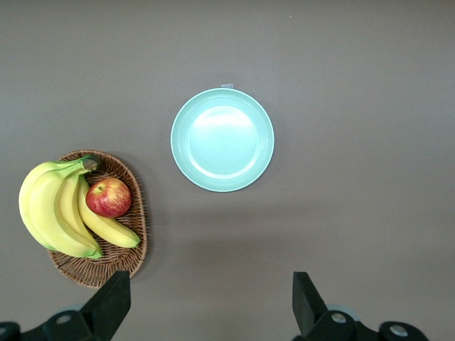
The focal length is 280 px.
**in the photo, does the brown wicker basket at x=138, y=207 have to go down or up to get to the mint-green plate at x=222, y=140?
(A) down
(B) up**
B

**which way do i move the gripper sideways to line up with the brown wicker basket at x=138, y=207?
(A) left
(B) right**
A

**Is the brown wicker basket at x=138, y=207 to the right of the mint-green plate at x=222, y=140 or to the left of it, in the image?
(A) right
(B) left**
B

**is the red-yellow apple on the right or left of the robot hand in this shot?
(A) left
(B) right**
A

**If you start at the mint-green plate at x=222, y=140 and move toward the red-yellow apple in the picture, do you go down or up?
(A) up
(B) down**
B

